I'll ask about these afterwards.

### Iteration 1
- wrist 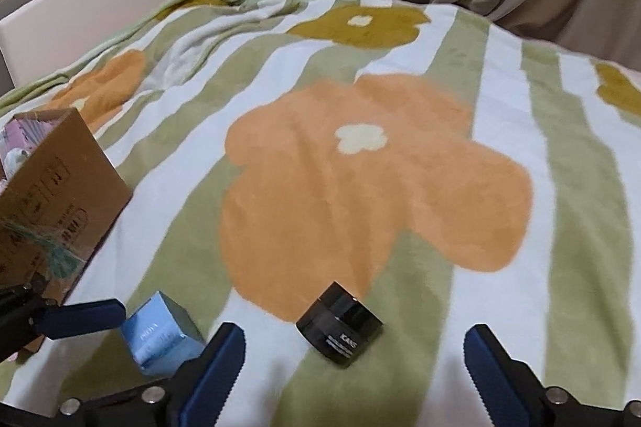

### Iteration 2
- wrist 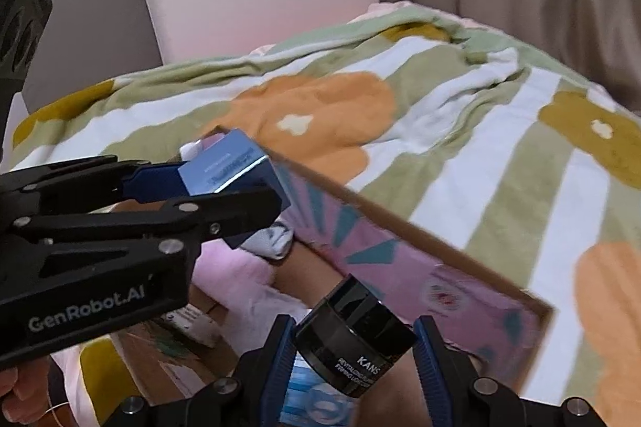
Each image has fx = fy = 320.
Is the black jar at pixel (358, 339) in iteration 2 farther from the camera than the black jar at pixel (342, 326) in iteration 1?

No

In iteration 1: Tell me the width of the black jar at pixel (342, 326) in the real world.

1.4 inches

